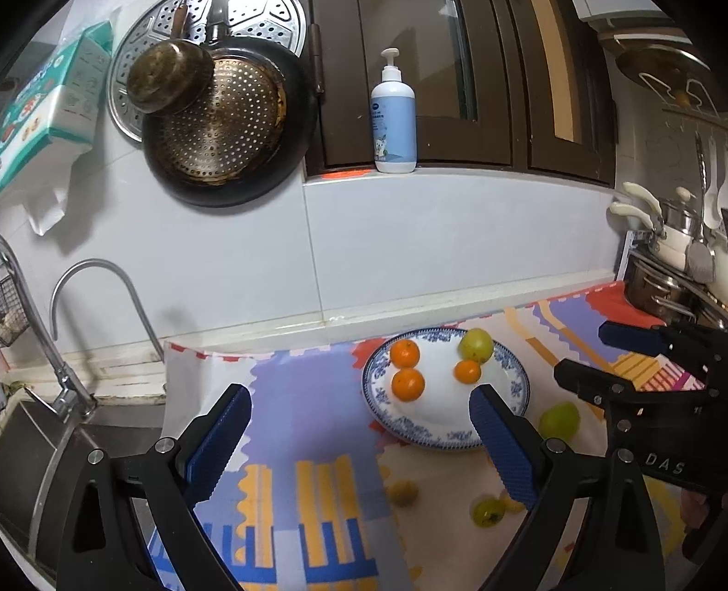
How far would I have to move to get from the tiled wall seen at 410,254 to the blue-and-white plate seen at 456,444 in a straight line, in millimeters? 263 millimetres
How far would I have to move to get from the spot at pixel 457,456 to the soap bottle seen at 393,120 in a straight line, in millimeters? 406 millimetres
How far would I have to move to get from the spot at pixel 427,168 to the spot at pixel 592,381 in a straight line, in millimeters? 381 millimetres
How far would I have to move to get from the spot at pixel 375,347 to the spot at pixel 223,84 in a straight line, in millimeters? 404 millimetres
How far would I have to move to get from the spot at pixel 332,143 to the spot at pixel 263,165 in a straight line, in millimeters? 140 millimetres
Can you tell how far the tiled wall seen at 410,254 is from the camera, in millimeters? 403 millimetres
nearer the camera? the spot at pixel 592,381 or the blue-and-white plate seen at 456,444 the spot at pixel 592,381
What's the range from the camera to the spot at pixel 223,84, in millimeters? 214 millimetres
